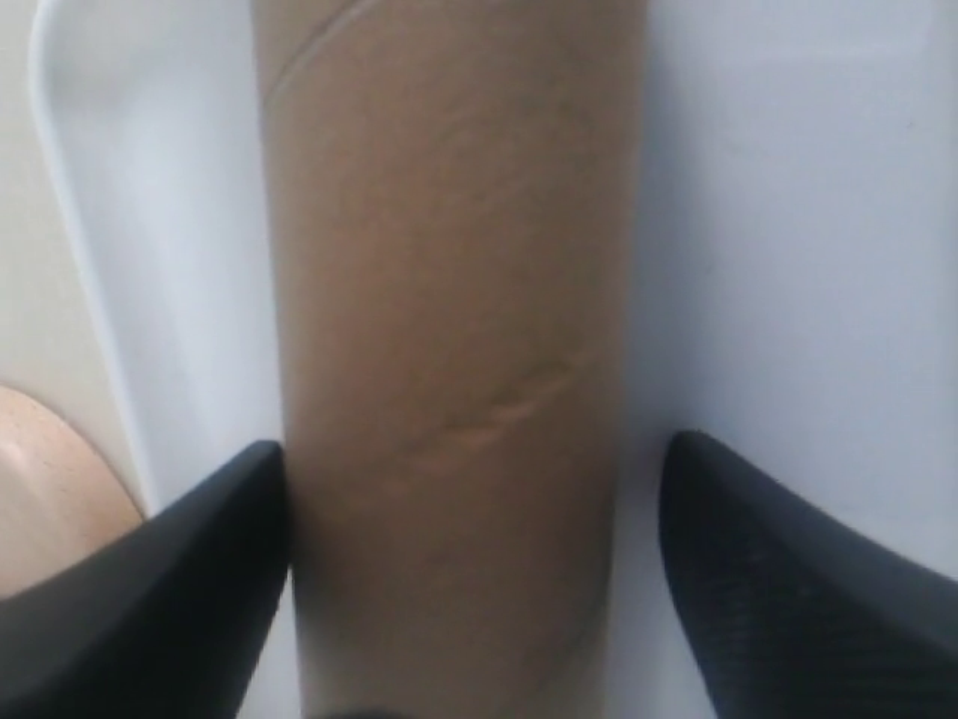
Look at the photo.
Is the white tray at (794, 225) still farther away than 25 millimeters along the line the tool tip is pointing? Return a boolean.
false

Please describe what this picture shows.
The picture shows a close view of a brown cardboard tube between two dark gripper fingers, with a white tray behind it and part of a rounded, pinkish-tan object at the left edge.

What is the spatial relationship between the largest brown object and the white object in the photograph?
The brown cardboard tube is positioned over the white tray.

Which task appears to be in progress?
Picking up or placing an object.

